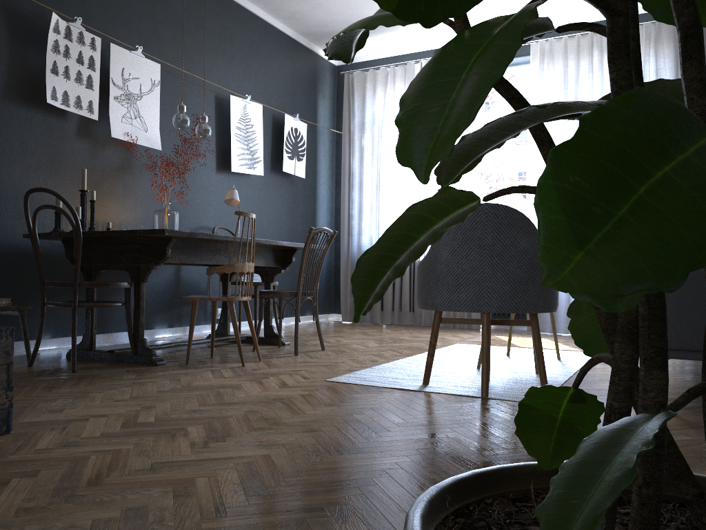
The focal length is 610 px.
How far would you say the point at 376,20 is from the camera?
2.05 ft

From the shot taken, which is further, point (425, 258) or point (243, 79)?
point (243, 79)

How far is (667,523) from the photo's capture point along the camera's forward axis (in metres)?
0.54

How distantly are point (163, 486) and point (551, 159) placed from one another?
1356 millimetres

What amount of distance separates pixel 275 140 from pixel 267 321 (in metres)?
2.30

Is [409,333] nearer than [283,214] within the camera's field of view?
Yes

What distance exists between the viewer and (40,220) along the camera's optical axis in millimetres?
3817

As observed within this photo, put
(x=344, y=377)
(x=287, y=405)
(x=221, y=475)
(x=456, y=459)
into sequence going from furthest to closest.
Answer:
1. (x=344, y=377)
2. (x=287, y=405)
3. (x=456, y=459)
4. (x=221, y=475)

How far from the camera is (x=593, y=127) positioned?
32 centimetres

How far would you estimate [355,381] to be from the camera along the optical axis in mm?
2874

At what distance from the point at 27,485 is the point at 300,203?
5178mm

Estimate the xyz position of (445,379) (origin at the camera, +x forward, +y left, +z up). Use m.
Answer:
(2.98, -0.45, -0.51)

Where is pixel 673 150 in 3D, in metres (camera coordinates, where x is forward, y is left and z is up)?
(0.33, -0.17, 0.07)

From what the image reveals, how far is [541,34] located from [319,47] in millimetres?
6553

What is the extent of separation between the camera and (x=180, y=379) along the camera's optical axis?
9.45 ft

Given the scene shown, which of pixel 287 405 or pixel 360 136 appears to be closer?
pixel 287 405

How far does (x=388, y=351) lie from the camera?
413 cm

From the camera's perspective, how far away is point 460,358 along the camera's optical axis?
3796mm

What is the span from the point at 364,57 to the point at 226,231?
112 inches

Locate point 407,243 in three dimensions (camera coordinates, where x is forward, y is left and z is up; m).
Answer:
(0.58, -0.05, 0.03)

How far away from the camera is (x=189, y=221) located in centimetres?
499

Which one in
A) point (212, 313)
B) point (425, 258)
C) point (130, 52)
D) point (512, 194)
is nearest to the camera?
point (425, 258)

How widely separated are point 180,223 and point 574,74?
12.5 feet
